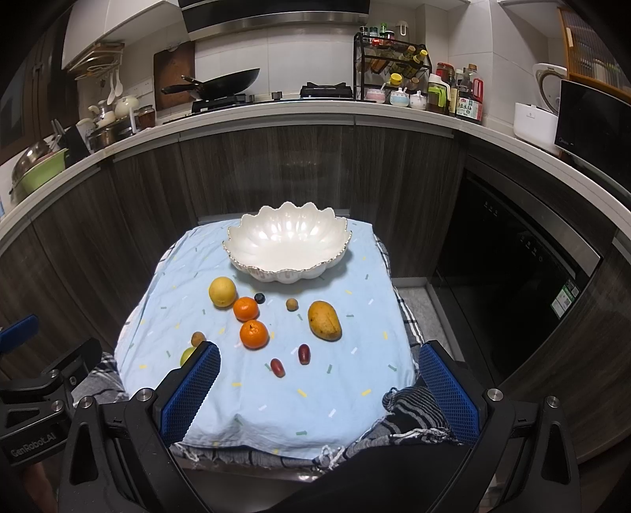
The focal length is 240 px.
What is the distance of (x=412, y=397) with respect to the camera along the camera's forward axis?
0.261 m

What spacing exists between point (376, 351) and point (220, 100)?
1.004 meters

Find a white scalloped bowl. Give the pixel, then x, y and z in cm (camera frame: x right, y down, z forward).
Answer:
(288, 247), at (-7.5, -5.9, 59.1)

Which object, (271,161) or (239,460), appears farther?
(271,161)

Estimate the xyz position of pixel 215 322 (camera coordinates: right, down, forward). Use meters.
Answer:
(-0.192, 0.094, 0.417)

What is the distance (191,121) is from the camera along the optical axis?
58.7cm

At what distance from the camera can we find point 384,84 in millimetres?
790

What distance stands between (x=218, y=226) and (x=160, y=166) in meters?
0.368

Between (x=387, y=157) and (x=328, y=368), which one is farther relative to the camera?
(x=387, y=157)

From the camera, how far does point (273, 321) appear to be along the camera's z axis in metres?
0.423

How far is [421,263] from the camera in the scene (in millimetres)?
1029

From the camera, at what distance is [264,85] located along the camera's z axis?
0.956 metres

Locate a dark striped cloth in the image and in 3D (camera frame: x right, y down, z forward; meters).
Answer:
(414,414), at (0.112, 0.168, 0.234)

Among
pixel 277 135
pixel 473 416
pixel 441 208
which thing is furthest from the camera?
pixel 441 208

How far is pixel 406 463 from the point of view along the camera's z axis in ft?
0.580

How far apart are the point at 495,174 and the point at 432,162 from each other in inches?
9.88

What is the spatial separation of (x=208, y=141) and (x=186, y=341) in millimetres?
631

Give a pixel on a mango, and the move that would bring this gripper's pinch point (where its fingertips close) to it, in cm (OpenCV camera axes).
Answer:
[324,320], offset (0.8, 4.2, 26.0)

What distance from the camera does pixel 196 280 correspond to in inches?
19.68

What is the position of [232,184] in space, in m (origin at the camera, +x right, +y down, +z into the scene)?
(-0.302, -0.301, 0.768)

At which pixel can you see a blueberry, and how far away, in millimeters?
[259, 298], 454 millimeters

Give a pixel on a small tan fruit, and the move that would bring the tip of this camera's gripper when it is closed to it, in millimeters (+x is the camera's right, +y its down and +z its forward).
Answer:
(292, 304), offset (-50, 23, 308)
